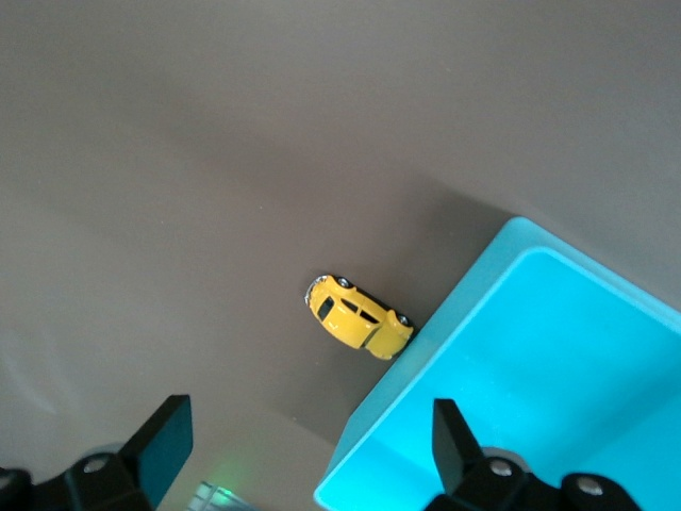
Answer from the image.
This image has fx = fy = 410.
> Exercise: find the lateral displacement from the fingertips to the turquoise bin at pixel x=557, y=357. Tell me briefly.
8.5 inches to the right, approximately.
> Is the car at a distance of less than 5 inches from the tips of the gripper fingers?
nope
> Moving forward 6 inches along where it's aimed, does the hand stay short of the turquoise bin?
yep
